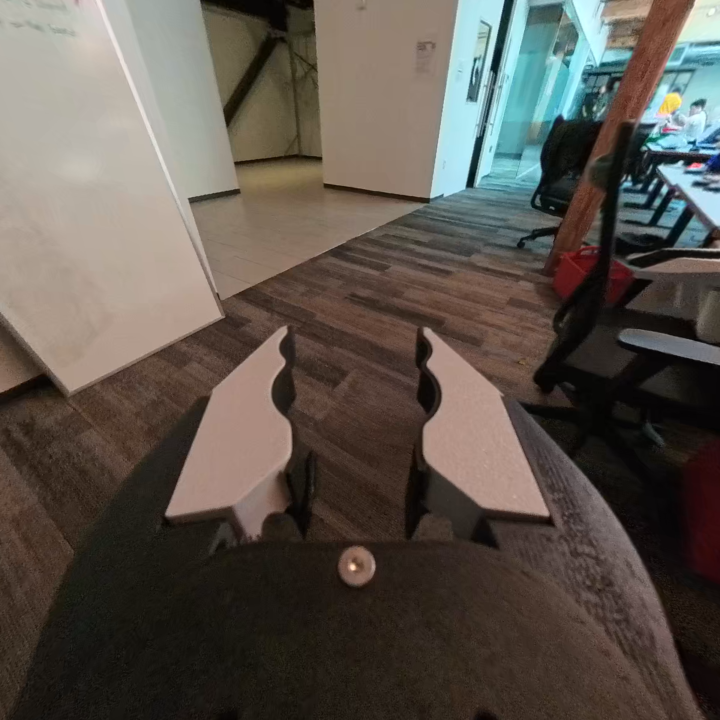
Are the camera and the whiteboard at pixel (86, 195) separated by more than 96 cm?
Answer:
yep
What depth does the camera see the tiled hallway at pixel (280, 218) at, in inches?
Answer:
148.8 in
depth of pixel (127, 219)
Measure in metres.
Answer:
1.423 m
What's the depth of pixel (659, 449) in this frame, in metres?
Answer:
1.224 m
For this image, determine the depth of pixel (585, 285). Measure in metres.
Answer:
1.082 m
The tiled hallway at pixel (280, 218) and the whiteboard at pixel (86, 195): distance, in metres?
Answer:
2.721 m
